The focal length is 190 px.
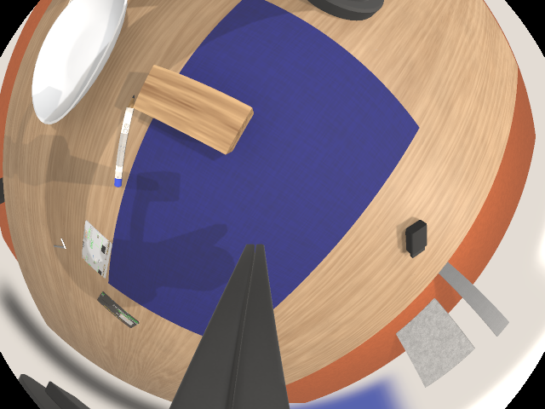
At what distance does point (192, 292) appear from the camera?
21.1 centimetres

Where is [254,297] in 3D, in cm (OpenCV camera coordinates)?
(-0.7, 3.5, 6.7)

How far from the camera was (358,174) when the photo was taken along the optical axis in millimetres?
172

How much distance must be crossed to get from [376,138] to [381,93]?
0.155 feet

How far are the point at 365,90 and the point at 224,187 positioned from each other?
0.528 ft

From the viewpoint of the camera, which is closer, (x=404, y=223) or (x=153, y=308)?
(x=404, y=223)

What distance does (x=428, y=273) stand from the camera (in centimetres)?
23.8

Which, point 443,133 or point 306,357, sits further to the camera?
point 306,357

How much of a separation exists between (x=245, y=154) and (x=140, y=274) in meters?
0.205

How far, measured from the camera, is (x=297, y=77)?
0.456ft

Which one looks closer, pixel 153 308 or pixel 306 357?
pixel 153 308

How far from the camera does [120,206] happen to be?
16.7 centimetres

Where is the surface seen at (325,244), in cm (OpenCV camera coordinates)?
(5.7, 4.3, 19.6)

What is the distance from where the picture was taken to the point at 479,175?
182mm

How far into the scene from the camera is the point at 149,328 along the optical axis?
0.244 metres

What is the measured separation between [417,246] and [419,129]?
0.142 metres

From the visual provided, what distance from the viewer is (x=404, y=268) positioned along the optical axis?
224mm

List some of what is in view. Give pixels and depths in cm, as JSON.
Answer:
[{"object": "block", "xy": [193, 108], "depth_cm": 11.4}, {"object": "plug", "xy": [416, 238], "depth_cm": 18.7}, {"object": "pencil", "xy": [123, 142], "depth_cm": 14.0}, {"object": "card", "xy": [95, 249], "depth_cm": 18.3}]
